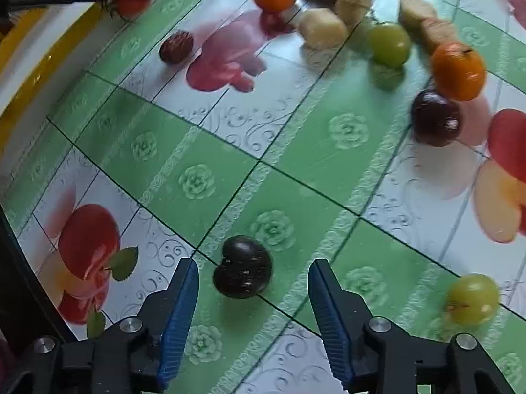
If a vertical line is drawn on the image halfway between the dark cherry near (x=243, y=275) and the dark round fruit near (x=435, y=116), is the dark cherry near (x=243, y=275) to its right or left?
left
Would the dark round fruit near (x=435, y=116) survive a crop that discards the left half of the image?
yes
